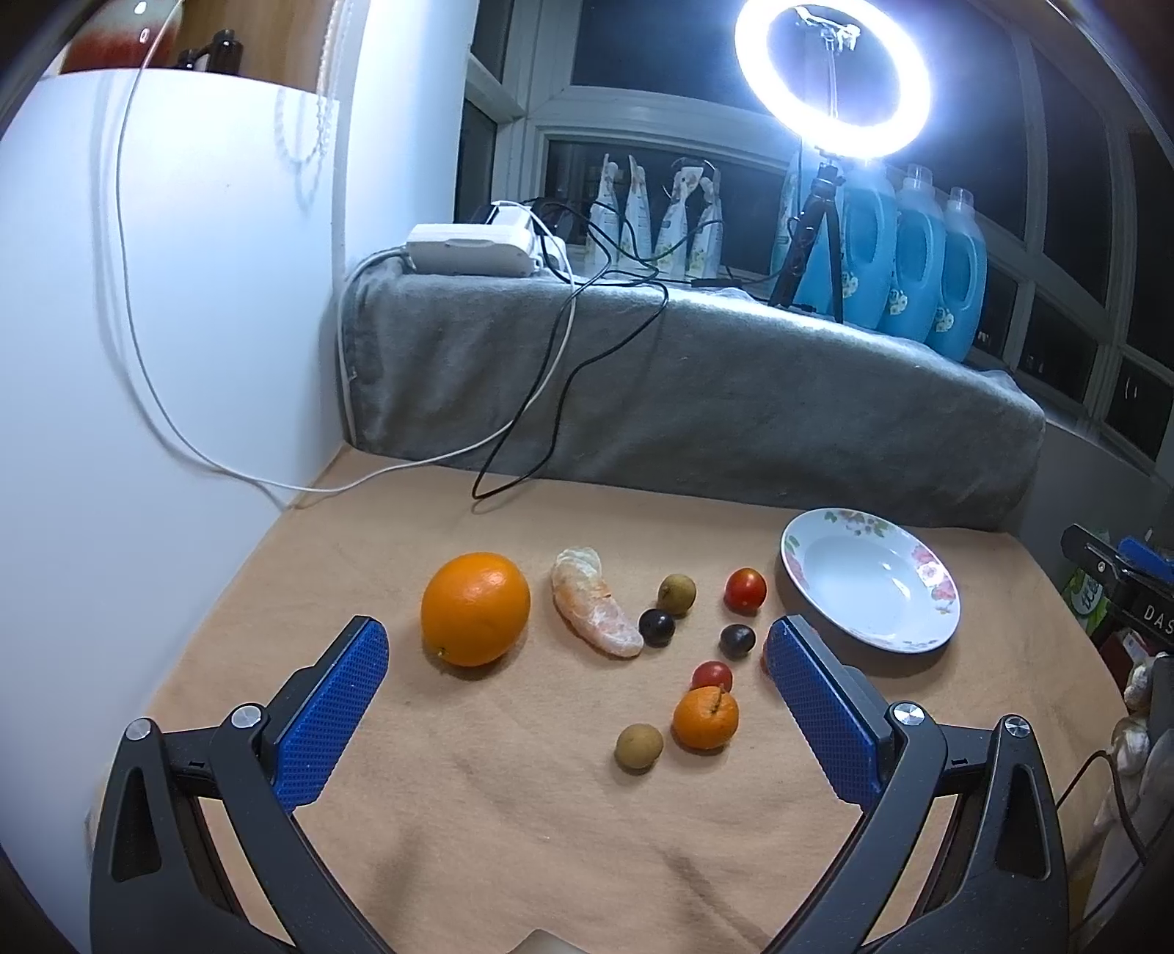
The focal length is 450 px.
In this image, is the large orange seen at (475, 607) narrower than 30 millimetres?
No.

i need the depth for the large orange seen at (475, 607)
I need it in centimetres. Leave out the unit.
23.9

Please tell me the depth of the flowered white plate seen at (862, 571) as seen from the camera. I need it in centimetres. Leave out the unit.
34.7

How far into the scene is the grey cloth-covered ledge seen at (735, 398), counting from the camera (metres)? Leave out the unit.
0.384

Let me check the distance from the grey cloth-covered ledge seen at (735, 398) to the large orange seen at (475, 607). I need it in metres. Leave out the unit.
0.286

